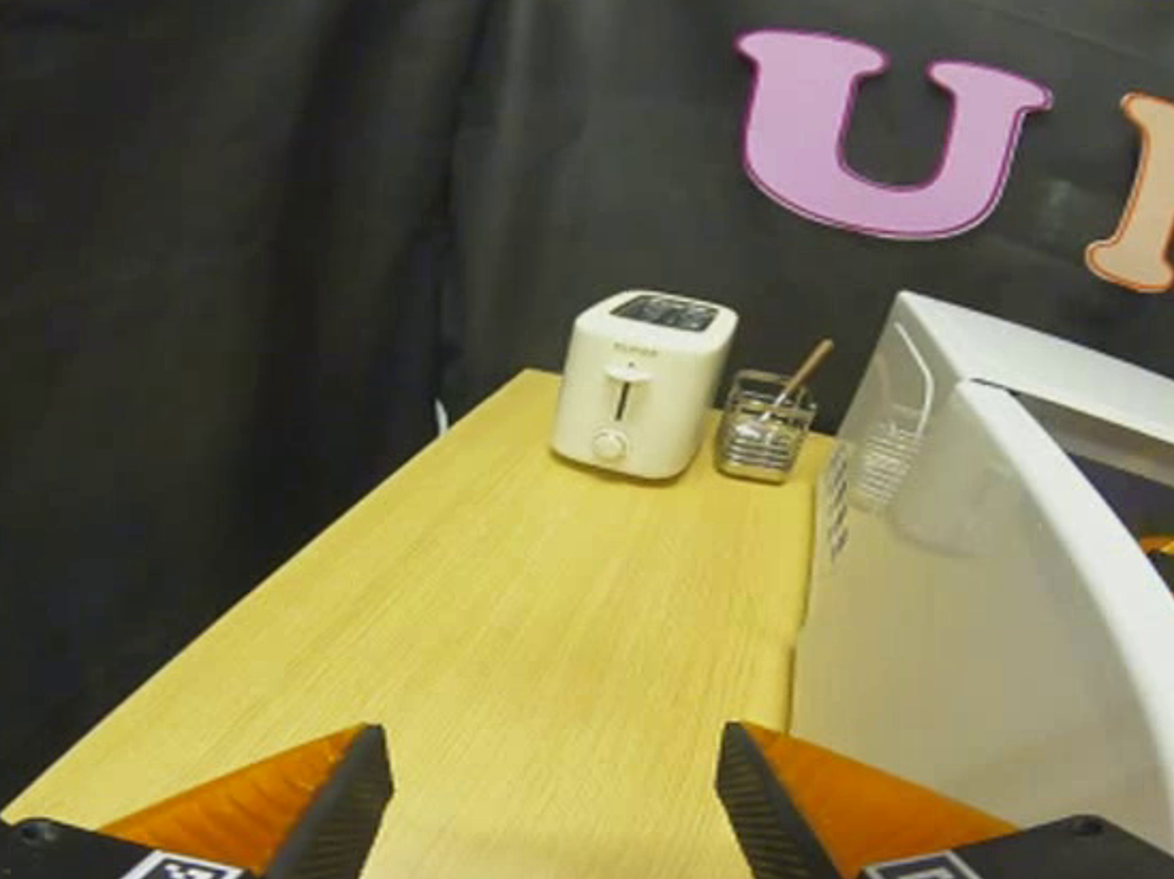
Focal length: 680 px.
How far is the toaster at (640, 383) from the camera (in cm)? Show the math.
True span: about 12.6 cm
Endpoints: (562, 364), (712, 401)
Span in the image = sqrt((712 - 562)^2 + (401 - 364)^2) = 154 px
Depth = focal length * true span / span in the image = 680 * 12.6 / 154 = 55.6 cm
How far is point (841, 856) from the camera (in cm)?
8.4
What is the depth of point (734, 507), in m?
0.569
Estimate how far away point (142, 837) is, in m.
0.081
